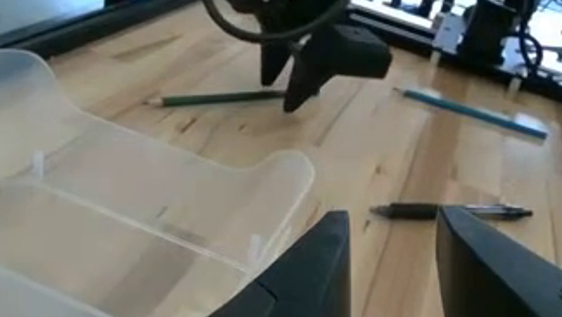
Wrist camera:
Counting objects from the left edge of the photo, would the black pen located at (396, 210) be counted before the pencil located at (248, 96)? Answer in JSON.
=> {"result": "no"}
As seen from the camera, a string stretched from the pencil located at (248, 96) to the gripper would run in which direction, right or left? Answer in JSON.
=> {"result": "right"}
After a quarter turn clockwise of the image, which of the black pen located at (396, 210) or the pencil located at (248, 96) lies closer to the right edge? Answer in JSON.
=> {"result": "the pencil"}
